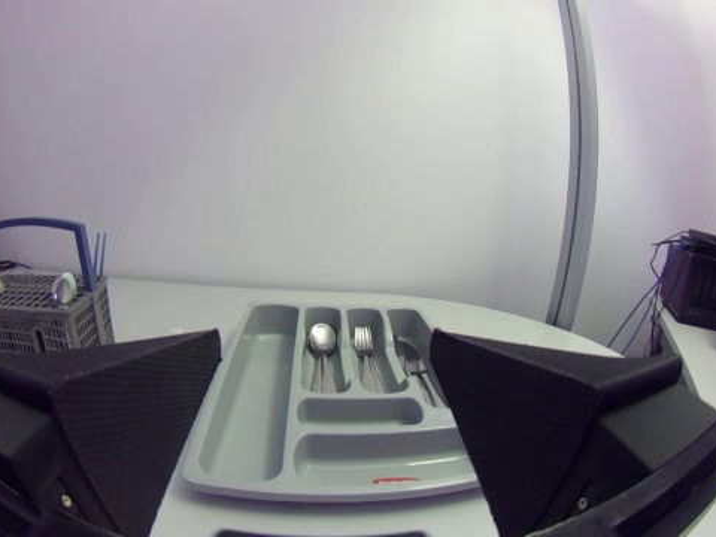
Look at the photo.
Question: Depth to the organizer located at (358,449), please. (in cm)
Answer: 28.7 cm, roughly.

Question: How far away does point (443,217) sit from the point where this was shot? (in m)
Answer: I'd say 0.821 m.

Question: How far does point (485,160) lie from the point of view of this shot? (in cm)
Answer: Around 79.5 cm.

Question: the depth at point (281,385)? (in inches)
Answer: Its depth is about 16.2 in.

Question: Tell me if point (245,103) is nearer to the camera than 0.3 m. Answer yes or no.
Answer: No.

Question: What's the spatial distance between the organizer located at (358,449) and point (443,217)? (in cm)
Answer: Around 64.6 cm, point to point.

